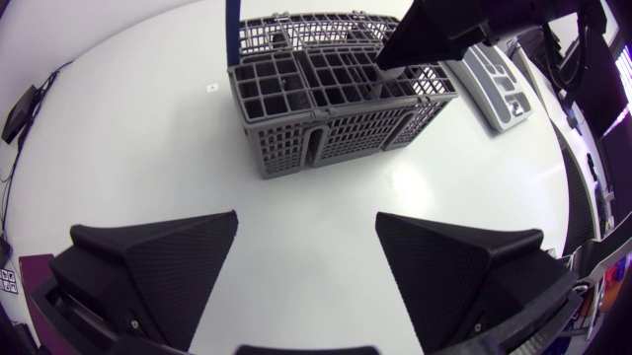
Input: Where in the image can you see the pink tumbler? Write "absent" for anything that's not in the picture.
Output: absent
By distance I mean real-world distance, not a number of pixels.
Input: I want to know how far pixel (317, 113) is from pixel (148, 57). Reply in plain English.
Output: The straight-line distance between pixel (317, 113) and pixel (148, 57) is 415 mm.
